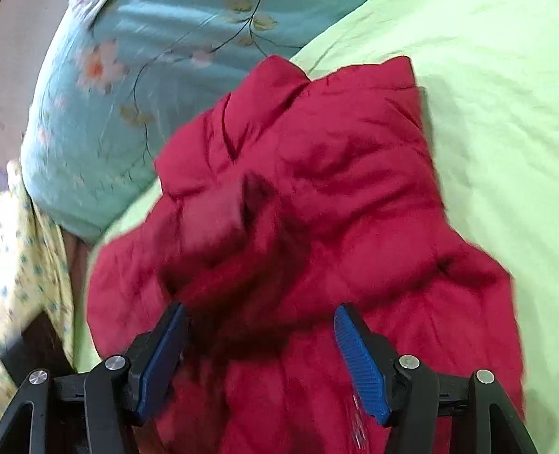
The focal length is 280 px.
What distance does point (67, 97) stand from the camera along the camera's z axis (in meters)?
0.370

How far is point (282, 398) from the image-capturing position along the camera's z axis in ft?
0.564

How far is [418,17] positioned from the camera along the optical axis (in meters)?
0.230

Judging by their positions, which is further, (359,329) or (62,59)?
(62,59)

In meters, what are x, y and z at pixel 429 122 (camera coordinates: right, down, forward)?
(0.126, -0.086, 0.202)

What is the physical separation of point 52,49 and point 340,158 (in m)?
0.553

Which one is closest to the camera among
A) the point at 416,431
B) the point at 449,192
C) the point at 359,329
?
the point at 416,431

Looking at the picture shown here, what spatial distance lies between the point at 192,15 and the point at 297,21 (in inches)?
5.79

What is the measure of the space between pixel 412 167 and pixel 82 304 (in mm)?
879

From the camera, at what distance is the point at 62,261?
0.628m

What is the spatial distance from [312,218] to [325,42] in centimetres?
27.0

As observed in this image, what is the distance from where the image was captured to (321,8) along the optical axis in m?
0.301

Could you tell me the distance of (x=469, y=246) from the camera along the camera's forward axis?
12.5 cm

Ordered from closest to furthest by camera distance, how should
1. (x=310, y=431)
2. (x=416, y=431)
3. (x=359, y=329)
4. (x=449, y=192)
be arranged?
(x=416, y=431)
(x=359, y=329)
(x=310, y=431)
(x=449, y=192)

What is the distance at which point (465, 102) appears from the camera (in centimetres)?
17.9

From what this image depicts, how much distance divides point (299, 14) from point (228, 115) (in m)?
0.181

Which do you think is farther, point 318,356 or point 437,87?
point 437,87

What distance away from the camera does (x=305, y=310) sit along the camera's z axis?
0.178 m

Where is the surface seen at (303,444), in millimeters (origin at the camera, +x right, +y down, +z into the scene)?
(18, 137, 141)

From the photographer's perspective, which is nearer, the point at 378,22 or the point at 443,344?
the point at 443,344

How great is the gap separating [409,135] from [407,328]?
0.394 feet

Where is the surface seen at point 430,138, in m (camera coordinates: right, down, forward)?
(0.122, -0.071, 0.198)

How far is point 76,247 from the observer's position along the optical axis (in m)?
0.731
